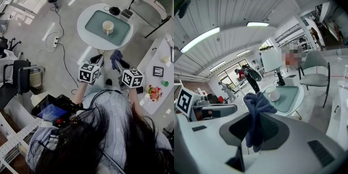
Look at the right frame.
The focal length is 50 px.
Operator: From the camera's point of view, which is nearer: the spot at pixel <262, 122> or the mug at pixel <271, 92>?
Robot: the spot at pixel <262, 122>
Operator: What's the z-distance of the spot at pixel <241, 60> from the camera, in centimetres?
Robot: 437.3 cm
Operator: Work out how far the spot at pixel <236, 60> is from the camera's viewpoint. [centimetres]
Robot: 415.8 cm
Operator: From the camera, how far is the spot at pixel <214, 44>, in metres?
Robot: 1.260 m
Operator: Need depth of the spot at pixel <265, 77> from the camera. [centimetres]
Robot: 372.5 cm
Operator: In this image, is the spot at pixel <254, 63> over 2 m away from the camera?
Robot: yes
